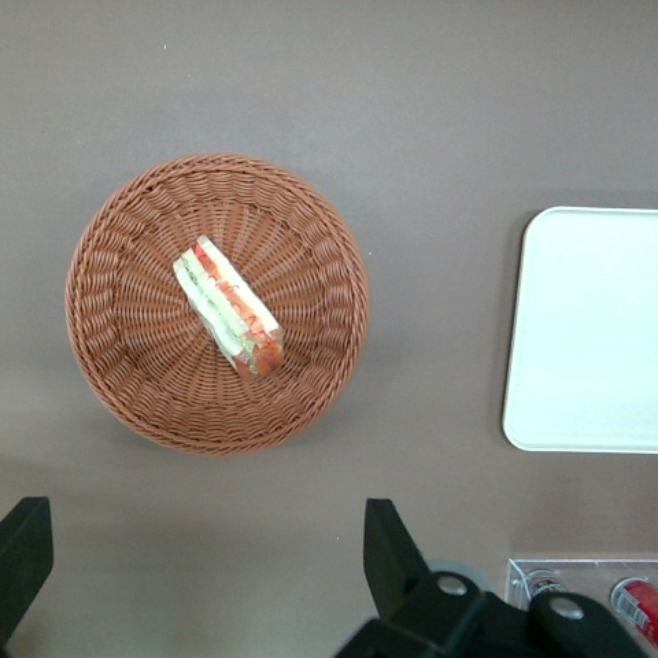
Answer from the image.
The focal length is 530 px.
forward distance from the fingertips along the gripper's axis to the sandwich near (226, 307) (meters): 0.306
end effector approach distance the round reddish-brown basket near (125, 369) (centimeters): 39.1
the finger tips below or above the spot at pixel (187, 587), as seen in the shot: above
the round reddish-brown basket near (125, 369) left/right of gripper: left
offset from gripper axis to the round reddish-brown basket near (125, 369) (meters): left 0.118, then down 0.048
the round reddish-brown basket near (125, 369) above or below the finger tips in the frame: above
